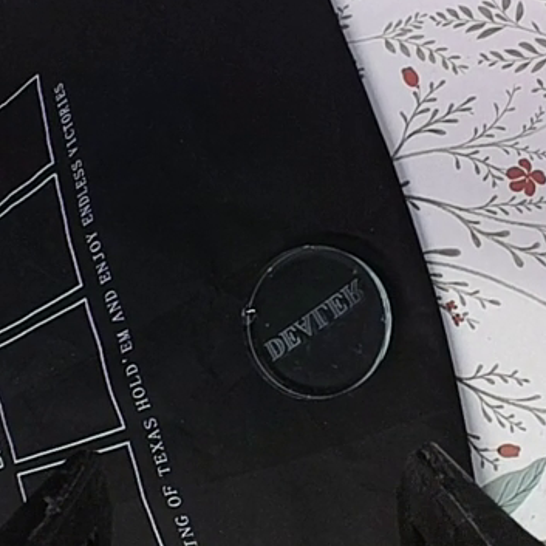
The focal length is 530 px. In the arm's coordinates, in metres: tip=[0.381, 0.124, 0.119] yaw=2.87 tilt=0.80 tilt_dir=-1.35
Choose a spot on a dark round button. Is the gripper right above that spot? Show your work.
Dark round button: at (317, 316)
Where the gripper would land: (376, 403)
Offset right in the picture ~ -0.021 m
Offset up in the picture ~ 0.035 m
Picture right, in the arm's axes = (cos(yaw), sin(yaw)) = (cos(2.87), sin(2.87)) = (-0.963, 0.268)
Picture up, in the arm's axes = (-sin(yaw), cos(yaw)) = (-0.268, -0.963)
Move = offset right * picture right + offset up * picture up = -0.021 * (-0.963, 0.268) + 0.035 * (-0.268, -0.963) = (0.011, -0.039) m
Goal = tip + move = (0.381, 0.124) + (0.011, -0.039) = (0.392, 0.085) m
Length of the move = sqrt(0.011**2 + (-0.039)**2) = 0.041 m
Lined up (within 0.02 m)? 0.041 >= 0.02, so no
